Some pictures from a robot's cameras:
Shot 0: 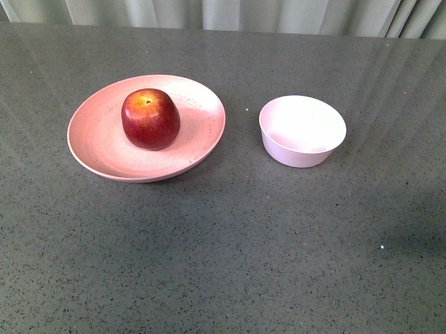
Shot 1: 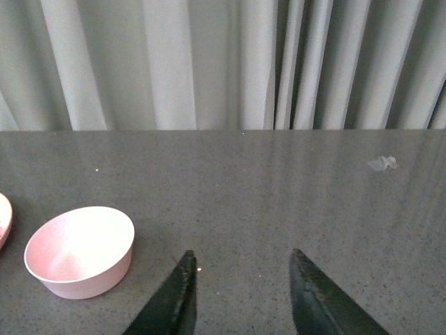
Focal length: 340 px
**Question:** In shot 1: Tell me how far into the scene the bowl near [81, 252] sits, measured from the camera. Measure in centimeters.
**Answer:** About 41.7 centimeters.

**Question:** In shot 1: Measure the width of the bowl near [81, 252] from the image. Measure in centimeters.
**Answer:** About 11.8 centimeters.

